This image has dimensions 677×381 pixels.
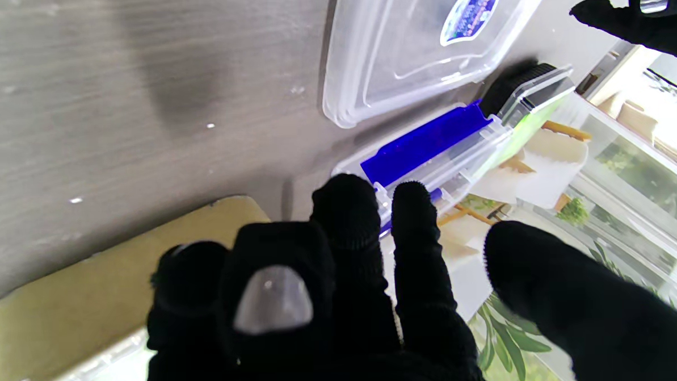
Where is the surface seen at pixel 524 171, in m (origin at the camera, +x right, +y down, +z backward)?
(0.514, -0.054, -0.856)

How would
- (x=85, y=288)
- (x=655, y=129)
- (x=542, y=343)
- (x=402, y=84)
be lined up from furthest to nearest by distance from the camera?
1. (x=655, y=129)
2. (x=542, y=343)
3. (x=402, y=84)
4. (x=85, y=288)

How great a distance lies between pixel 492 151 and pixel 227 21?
0.304m

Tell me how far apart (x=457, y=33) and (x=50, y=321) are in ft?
0.991

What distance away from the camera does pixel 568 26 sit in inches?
16.07

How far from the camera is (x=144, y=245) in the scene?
0.590 ft

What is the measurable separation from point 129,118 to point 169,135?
2.0cm

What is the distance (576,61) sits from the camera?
585 mm

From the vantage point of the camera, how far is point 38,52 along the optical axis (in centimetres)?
9.5

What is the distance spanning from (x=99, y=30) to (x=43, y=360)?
0.144m

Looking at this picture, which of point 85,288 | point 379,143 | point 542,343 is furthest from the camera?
point 542,343

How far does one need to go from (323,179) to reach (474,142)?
14.6 cm

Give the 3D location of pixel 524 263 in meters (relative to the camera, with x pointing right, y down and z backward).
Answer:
(0.043, 0.017, -0.072)

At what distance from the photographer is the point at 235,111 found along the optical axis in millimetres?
161

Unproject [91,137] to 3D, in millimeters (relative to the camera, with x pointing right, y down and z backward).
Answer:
(-99, -21, -124)

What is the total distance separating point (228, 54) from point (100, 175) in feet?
0.260

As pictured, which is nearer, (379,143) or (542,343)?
(379,143)

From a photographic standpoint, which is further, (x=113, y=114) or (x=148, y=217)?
(x=148, y=217)

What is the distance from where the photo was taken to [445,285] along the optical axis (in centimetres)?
10.8

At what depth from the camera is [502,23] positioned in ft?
0.855

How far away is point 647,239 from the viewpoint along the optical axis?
29.23 inches

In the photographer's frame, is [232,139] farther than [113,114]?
Yes

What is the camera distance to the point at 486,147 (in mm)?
297
